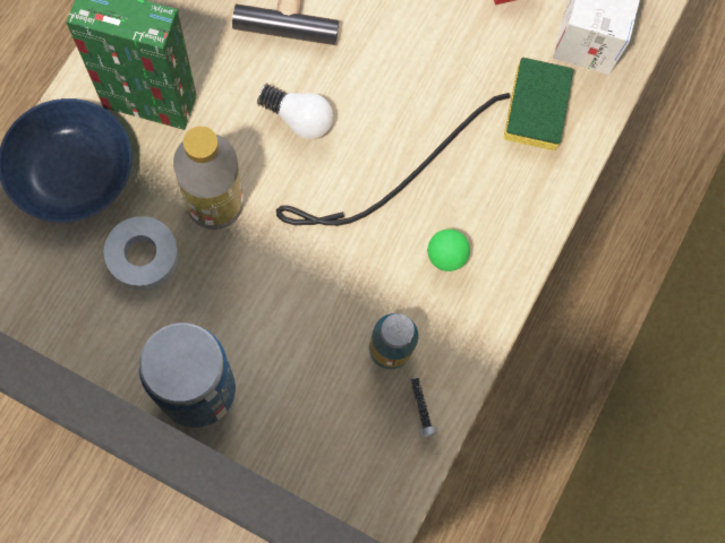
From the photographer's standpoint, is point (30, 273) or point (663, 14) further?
point (663, 14)

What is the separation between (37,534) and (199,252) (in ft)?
2.696

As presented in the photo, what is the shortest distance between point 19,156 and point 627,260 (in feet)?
3.675

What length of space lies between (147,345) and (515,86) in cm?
47.9

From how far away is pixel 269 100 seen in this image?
1.108 metres

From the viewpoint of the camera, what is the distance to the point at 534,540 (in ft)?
5.715

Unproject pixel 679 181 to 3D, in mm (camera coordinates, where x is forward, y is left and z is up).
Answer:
(1917, -559, 159)

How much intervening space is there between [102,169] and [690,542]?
2.256 feet

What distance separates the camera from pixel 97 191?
3.607 feet

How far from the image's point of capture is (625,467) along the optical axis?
1.439 meters

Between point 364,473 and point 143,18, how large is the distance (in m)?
0.469

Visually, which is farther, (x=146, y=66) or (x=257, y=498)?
(x=146, y=66)

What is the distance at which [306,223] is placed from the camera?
110.3 cm

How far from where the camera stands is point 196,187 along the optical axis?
38.86 inches

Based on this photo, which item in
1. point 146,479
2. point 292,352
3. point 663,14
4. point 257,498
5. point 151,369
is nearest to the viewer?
point 257,498

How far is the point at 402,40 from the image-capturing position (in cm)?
116.8

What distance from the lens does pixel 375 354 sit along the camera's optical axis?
1043 mm

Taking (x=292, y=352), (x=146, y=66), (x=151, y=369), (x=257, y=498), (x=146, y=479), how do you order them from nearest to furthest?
(x=257, y=498) → (x=151, y=369) → (x=146, y=66) → (x=292, y=352) → (x=146, y=479)

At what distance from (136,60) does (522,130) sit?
0.397 metres

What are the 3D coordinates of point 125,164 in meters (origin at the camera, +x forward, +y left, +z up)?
(1.092, 0.239, 0.108)

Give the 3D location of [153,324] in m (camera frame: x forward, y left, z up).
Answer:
(1.073, 0.206, -0.052)

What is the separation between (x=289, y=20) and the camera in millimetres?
1137
